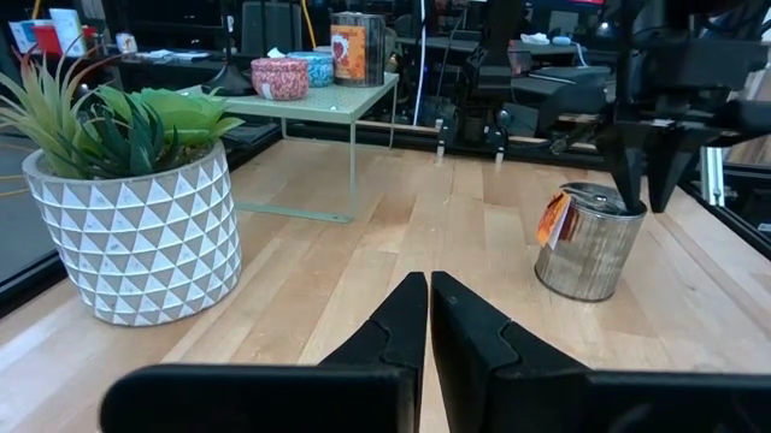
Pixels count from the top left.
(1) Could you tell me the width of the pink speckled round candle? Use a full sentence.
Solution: Width-wise, the pink speckled round candle comes in at 4.3 centimeters.
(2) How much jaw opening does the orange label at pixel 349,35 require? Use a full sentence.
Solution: From the image, the width of the orange label at pixel 349,35 is estimated at 4.5 centimeters.
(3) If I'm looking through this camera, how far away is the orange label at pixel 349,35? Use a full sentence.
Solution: The camera is separated from the orange label at pixel 349,35 by 51.4 centimeters.
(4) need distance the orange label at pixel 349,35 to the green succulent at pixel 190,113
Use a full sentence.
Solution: The straight-line distance between the orange label at pixel 349,35 and the green succulent at pixel 190,113 is 30.7 centimeters.
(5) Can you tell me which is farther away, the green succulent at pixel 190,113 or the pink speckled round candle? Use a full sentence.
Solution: Of the green succulent at pixel 190,113 and the pink speckled round candle, the camera is farther from the pink speckled round candle.
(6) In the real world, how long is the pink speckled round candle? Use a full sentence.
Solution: The span of the pink speckled round candle along its longest direction is 6.2 centimeters.
